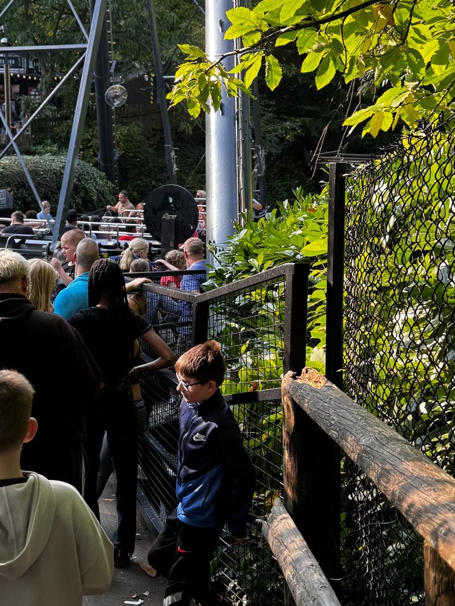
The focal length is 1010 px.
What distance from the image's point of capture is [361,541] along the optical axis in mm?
3794

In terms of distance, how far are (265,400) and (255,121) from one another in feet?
43.5

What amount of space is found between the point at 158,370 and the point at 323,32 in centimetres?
332

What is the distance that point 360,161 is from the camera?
4.64 m

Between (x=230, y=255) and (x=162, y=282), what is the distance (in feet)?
6.91

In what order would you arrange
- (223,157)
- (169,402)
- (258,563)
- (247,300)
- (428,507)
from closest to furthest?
(428,507)
(258,563)
(247,300)
(169,402)
(223,157)

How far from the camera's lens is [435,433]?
3086mm

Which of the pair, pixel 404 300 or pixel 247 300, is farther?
pixel 247 300

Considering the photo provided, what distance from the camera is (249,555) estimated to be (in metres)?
4.70

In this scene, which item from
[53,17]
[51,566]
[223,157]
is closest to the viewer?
[51,566]

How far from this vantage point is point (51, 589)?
2.56 metres

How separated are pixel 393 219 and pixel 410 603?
1284 mm

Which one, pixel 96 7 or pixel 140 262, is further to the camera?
pixel 96 7

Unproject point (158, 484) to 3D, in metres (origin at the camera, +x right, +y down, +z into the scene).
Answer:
(-0.47, 1.23, 6.76)

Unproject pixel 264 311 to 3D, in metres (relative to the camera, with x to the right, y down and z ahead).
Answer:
(0.19, 0.05, 5.37)

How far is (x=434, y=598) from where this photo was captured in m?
1.96

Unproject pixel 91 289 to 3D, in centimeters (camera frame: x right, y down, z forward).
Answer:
(-74, -7, 545)

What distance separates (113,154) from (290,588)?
2417 cm

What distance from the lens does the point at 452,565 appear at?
5.77 feet

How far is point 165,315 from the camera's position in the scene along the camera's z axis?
8.11 metres

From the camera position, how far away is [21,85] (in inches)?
1415

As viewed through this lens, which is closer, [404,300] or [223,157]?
[404,300]

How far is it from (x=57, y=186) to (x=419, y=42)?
2377cm
